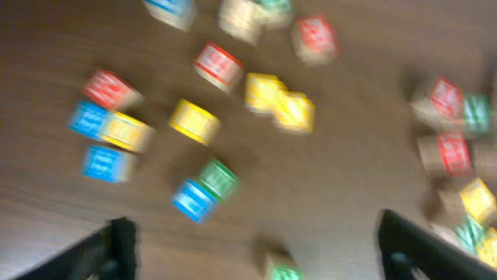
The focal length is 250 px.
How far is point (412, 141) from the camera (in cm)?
30.2
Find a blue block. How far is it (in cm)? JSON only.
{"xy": [194, 201], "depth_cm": 24.9}
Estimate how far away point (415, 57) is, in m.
0.310
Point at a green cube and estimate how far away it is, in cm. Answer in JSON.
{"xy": [218, 179], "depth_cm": 25.2}
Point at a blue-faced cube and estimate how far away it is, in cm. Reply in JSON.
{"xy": [109, 163], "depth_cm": 24.6}
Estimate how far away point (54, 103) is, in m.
0.276
